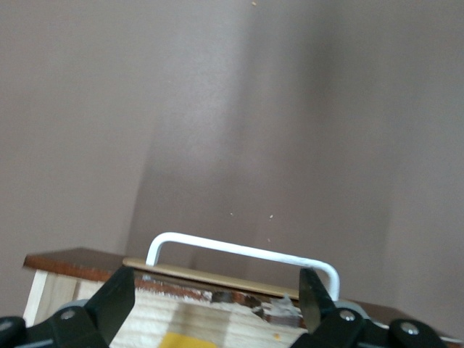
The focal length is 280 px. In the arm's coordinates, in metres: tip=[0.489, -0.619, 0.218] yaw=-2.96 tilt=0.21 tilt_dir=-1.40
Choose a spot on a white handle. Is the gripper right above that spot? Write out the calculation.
White handle: pixel (334, 282)
Going straight down, the gripper lands at: (227, 241)
Offset right in the picture ≈ 0.111 m
Offset up in the picture ≈ -0.032 m
Picture right, in the arm's axes = (cos(yaw), sin(yaw)) = (cos(-2.96), sin(-2.96)) = (-0.984, -0.181)
Picture up, in the arm's axes = (-sin(yaw), cos(yaw)) = (0.181, -0.984)
Move = offset right × picture right + offset up × picture up = 0.111 × (-0.984, -0.181) + (-0.032) × (0.181, -0.984) = (-0.115, 0.011) m
Goal = tip + move = (0.489, -0.619) + (-0.115, 0.011) = (0.374, -0.608) m
Distance to move = √((-0.115)² + 0.011²) = 0.116 m
Lined up (within 0.02 m)? 0.116 ≥ 0.02, so no
